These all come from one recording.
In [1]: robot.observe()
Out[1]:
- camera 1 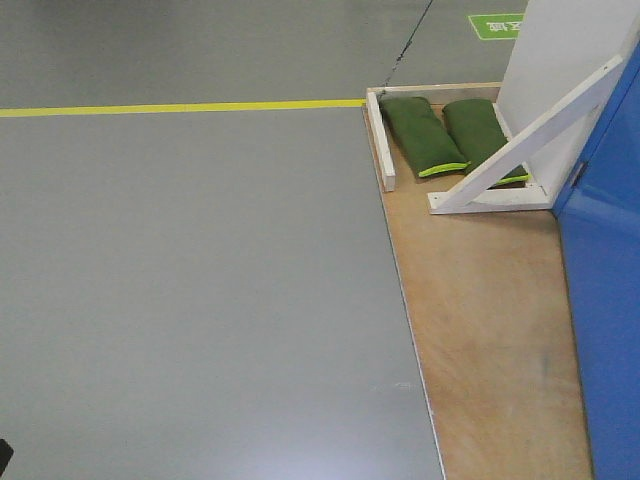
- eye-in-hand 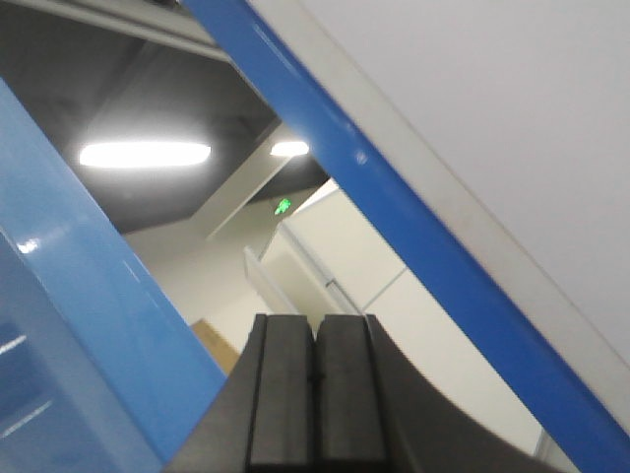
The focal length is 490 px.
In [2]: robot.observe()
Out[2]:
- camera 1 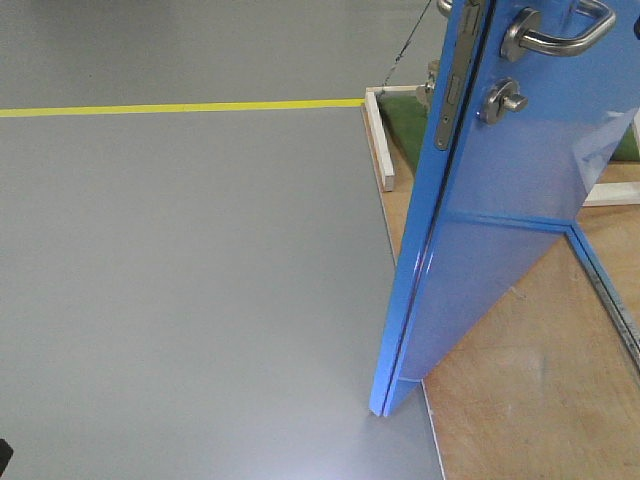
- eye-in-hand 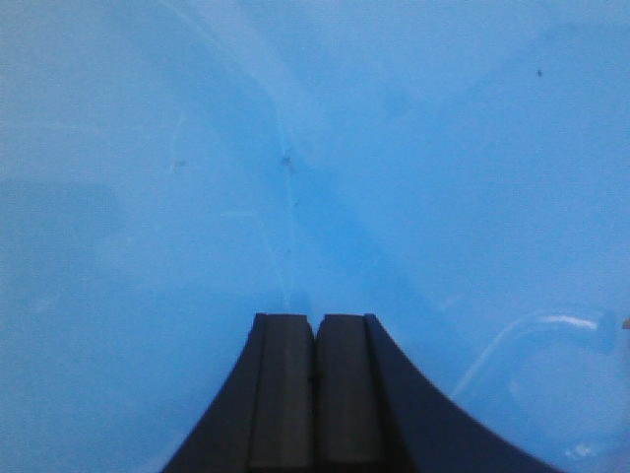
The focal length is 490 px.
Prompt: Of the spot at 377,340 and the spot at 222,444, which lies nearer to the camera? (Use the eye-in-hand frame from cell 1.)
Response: spot at 222,444

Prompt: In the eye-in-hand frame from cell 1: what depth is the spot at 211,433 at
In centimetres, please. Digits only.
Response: 7.5

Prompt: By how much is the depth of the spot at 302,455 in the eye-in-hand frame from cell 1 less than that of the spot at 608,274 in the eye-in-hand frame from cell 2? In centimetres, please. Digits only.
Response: 7.5

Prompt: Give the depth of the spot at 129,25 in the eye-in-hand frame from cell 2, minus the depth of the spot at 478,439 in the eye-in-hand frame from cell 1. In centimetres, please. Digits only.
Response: 5.9

